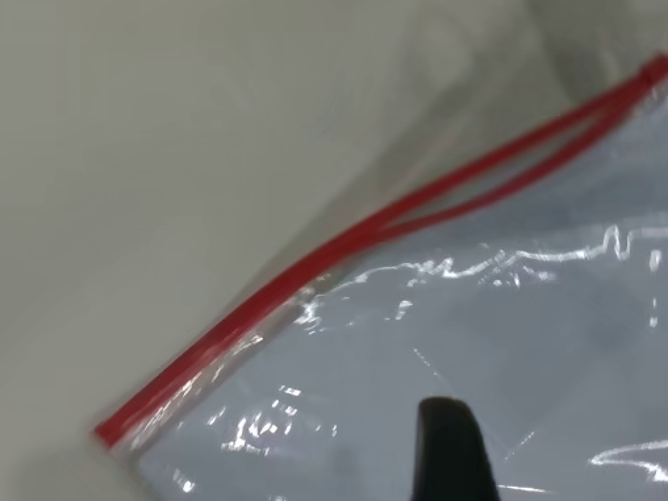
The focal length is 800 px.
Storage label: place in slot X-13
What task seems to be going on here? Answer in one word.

Zipping

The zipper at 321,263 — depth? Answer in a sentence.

In this image, the depth of the zipper at 321,263 is roughly 35.1 cm.

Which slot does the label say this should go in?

Slot X-13

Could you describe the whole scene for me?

A clear plastic pouch with a red strip along its top edge lies on a pale, plain surface, with a bluish-grey look to its body and bright glints of light on the plastic. The red strip splits into two strands toward the right and joins again near the corner. A dark, blurry fingertip-like shape pokes in from the bottom edge.

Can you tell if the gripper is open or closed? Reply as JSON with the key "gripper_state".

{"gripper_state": "unclear"}

